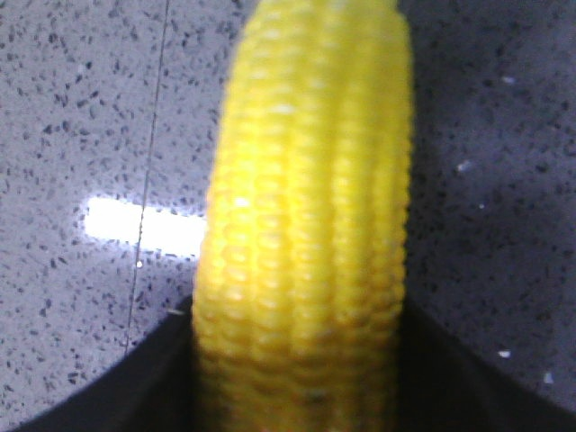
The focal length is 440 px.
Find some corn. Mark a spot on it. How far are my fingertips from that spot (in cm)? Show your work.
Where the fingertips would meet: at (296, 327), depth: about 11.7 cm
Corn: at (299, 294), depth: about 8.5 cm
Forward = object depth - fingertip depth = 8.5 - 11.7 = -3.2 cm
Right of the fingertips: about 0.0 cm
Down from the fingertips: about -1.5 cm
Total distance = sqrt(forward^2 + right^2 + down^2) = sqrt((-3.2)^2 + 0.0^2 + (-1.5)^2) = 3.5 cm
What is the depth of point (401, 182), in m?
0.093
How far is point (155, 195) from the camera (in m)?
0.132
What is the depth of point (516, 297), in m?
0.125
